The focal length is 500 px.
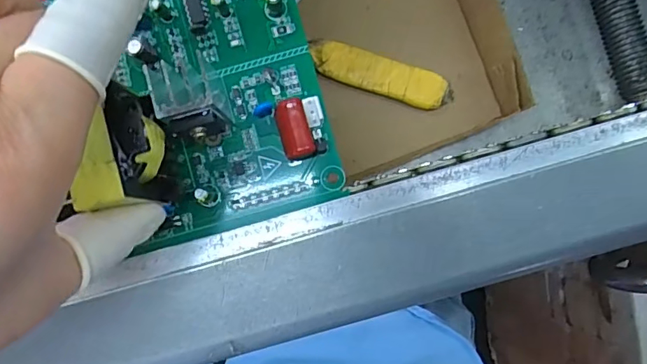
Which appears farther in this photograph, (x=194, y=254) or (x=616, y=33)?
(x=616, y=33)

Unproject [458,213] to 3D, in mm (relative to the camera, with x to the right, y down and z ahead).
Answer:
(52, 12, 189)

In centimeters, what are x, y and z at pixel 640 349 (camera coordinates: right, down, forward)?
(27.9, 14.7, 43.6)

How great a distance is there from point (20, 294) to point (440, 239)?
0.137 m

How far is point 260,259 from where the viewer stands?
0.190 m

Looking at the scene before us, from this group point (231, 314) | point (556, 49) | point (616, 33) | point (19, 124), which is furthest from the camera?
point (556, 49)

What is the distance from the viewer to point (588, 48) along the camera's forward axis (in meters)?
0.306

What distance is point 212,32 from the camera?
0.673 feet

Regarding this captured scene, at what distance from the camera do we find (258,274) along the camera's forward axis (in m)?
0.190

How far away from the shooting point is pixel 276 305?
0.189 meters

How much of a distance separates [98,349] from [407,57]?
22.8 centimetres

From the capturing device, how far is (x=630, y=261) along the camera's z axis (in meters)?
0.267

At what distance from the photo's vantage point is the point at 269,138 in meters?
0.204

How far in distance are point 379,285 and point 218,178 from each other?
0.077 meters

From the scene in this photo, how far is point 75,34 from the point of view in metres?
0.115

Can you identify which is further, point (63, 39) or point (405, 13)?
point (405, 13)

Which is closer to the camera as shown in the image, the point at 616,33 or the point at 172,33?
the point at 172,33

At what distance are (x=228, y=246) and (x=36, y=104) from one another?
10.2cm

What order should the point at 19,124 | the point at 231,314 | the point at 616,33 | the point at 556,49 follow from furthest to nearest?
the point at 556,49 → the point at 616,33 → the point at 231,314 → the point at 19,124

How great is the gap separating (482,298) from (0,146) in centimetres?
94.1

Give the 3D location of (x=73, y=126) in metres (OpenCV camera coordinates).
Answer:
(-0.057, -0.013, 0.112)

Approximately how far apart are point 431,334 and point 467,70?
7.26 inches

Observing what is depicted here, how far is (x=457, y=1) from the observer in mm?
299
